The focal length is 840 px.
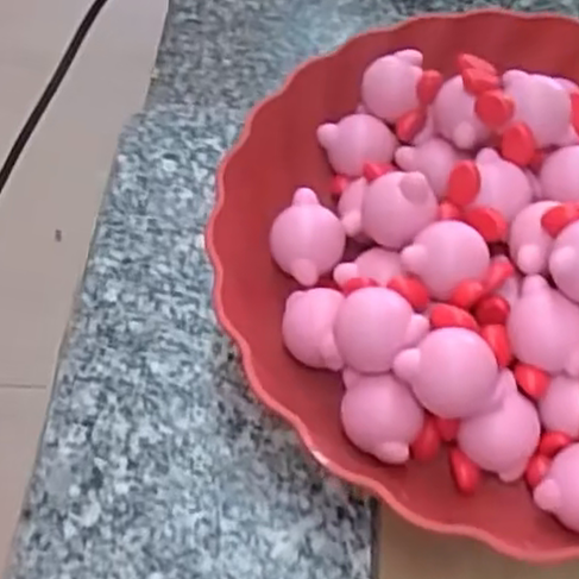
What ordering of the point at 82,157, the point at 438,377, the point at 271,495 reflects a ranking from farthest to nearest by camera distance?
the point at 82,157 → the point at 271,495 → the point at 438,377

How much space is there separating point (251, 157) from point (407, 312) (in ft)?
0.313

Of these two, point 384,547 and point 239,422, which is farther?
point 239,422

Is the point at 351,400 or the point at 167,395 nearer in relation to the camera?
the point at 351,400

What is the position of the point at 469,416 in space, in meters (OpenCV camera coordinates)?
(0.061, 0.043, 0.282)

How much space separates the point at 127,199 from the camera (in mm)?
381

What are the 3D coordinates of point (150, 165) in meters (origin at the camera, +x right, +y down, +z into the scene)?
(-0.063, -0.057, 0.391)

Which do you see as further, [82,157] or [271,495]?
[82,157]

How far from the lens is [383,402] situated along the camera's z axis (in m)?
0.289

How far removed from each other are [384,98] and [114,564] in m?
0.212

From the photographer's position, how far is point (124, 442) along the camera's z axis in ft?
1.044

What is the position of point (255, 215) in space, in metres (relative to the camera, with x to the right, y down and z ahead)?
(-0.013, -0.029, 0.333)

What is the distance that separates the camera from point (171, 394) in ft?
1.076

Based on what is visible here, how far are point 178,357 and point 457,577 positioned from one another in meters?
0.133

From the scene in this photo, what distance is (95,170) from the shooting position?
4.162 feet

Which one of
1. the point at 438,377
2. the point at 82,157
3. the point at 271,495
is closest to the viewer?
the point at 438,377

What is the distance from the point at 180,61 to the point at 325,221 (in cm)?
17.8

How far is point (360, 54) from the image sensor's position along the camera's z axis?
361 millimetres

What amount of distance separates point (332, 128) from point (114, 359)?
131 millimetres

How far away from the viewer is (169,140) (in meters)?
0.398

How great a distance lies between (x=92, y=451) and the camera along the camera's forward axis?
31.7 cm

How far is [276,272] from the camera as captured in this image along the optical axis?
33.6cm

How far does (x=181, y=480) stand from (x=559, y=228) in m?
0.161
